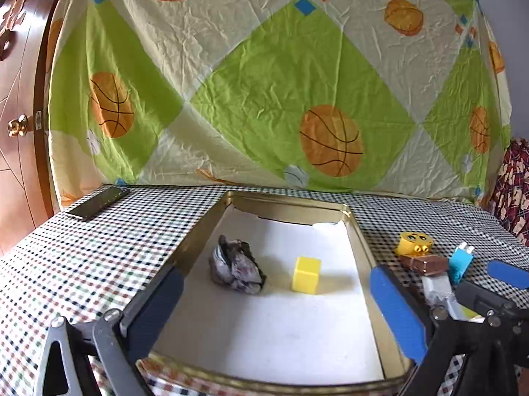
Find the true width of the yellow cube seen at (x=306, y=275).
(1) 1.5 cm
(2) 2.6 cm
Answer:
2
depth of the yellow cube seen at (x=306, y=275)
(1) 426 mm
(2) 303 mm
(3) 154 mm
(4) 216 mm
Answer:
4
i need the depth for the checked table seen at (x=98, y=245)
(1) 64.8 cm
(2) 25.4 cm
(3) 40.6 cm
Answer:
2
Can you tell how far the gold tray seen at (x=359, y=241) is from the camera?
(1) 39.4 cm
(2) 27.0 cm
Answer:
2
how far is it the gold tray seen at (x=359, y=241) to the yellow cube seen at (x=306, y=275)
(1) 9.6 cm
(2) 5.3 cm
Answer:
1
